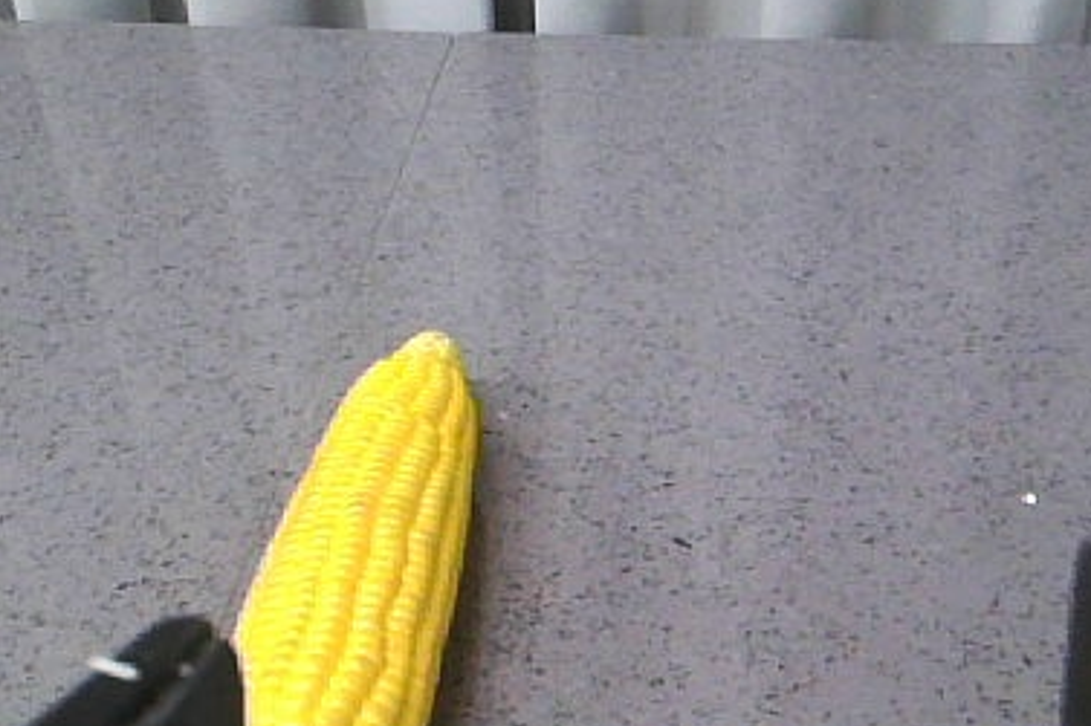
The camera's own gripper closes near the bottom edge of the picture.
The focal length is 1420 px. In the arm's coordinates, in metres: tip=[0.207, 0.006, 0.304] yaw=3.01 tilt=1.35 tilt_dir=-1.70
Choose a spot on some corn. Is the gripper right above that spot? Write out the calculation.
Corn: at (340, 640)
Going straight down, the gripper lands: below the image
Offset right in the image ≈ -0.077 m
Offset up in the image ≈ 0.147 m
Image right, in the arm's axes = (cos(yaw), sin(yaw)) = (cos(3.01), sin(3.01)) = (-0.991, 0.131)
Image up, in the arm's axes = (-sin(yaw), cos(yaw)) = (-0.131, -0.991)
Move = offset right * image right + offset up * image up = -0.077 * (-0.991, 0.131) + 0.147 * (-0.131, -0.991) = (0.057, -0.156) m
Goal = tip + move = (0.207, 0.006) + (0.057, -0.156) = (0.264, -0.150) m
Distance to move = sqrt(0.057^2 + (-0.156)^2) = 0.166 m
Lined up (within 0.02 m)? 0.166 >= 0.02, so no
